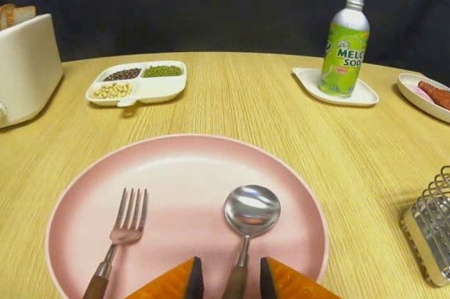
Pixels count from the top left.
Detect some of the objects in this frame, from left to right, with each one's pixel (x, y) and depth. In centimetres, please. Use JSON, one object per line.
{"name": "white divided dish", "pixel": [148, 90], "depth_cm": 36.4}
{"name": "white divided dish", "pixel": [362, 95], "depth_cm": 41.0}

